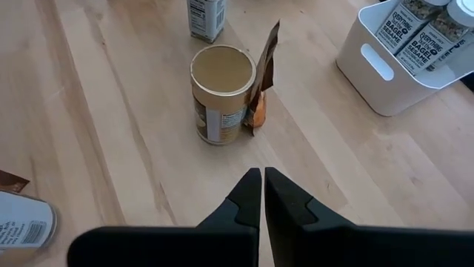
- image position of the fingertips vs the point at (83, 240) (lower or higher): Higher.
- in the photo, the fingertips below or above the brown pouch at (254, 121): Below.
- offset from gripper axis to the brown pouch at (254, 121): Right by 0.7 centimetres and down by 2.5 centimetres.
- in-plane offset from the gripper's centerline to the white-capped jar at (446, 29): Right by 25.5 centimetres and up by 7.5 centimetres.
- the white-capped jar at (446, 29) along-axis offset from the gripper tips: 23.7 centimetres.
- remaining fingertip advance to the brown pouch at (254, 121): 16.3 centimetres.
